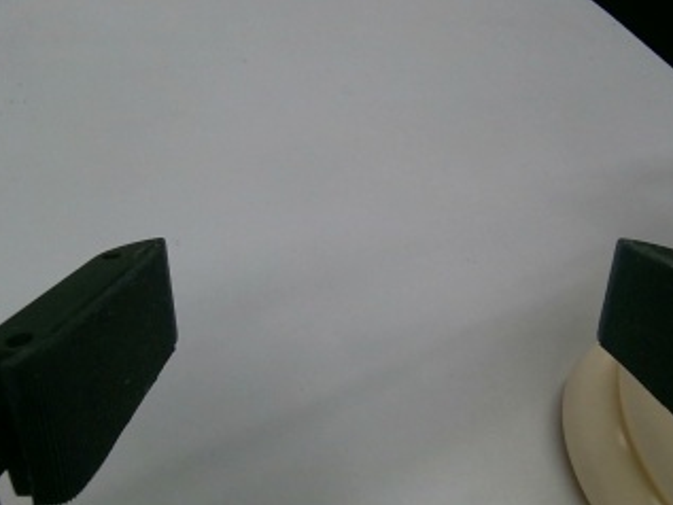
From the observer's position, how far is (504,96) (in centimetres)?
34.0

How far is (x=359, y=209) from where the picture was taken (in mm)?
233

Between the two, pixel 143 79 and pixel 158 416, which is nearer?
pixel 158 416

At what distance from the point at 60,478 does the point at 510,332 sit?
0.192 m

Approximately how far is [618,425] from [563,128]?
0.249 metres

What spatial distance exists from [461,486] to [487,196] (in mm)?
162

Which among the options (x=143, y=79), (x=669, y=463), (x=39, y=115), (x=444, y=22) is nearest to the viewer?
(x=669, y=463)

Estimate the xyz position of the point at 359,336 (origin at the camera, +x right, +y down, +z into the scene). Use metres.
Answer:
(0.010, 0.035, 0.191)

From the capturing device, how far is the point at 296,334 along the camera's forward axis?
18.4cm

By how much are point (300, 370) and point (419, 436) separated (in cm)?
5.2

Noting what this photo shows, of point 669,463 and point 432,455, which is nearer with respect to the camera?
point 669,463

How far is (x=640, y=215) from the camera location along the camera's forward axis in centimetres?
30.2

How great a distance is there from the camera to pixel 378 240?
224 mm

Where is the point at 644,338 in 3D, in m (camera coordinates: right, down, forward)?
(0.059, 0.016, 0.085)

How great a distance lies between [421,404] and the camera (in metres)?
0.181

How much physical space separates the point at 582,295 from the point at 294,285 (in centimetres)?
15.8

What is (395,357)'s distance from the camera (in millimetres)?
190

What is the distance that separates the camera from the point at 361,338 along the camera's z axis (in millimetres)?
191

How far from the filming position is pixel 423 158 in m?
0.271

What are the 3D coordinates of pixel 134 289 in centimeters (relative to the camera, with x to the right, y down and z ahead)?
(-3.4, 0.6, 7.9)

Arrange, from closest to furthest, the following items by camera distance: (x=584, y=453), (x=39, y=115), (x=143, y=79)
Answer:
1. (x=584, y=453)
2. (x=39, y=115)
3. (x=143, y=79)

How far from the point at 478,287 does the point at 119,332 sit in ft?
0.599

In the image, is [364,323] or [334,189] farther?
[334,189]
